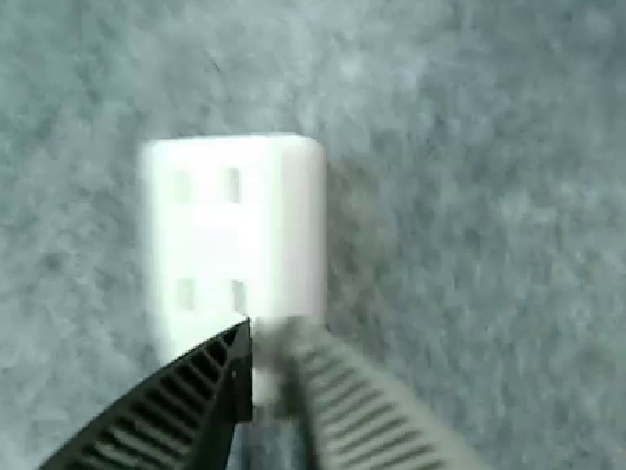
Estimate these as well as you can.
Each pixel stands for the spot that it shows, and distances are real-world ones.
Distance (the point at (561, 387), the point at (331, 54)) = 0.08 meters.
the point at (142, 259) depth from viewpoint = 0.14 meters.
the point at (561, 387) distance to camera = 0.13 meters.
